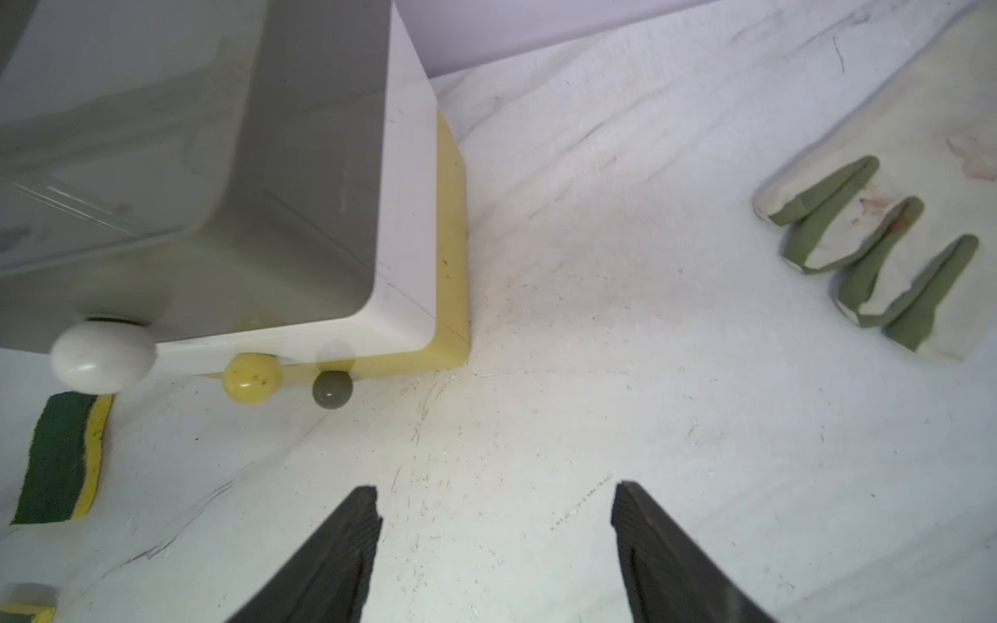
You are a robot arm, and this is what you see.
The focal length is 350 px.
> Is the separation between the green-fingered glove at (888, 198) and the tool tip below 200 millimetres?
No.
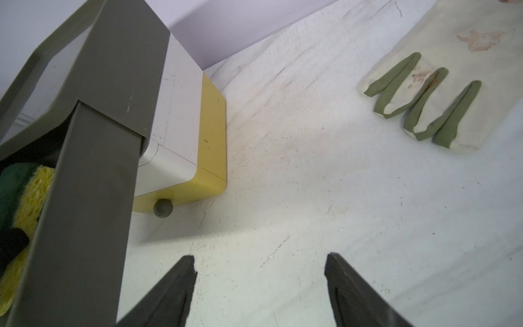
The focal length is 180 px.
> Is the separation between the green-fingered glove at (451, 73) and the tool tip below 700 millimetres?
Yes.
